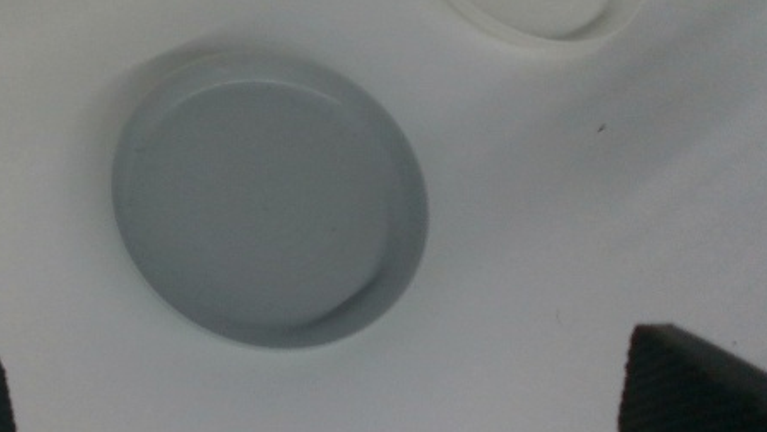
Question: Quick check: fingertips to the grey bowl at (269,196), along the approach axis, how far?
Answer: 32.4 cm

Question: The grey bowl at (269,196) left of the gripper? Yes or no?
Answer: yes

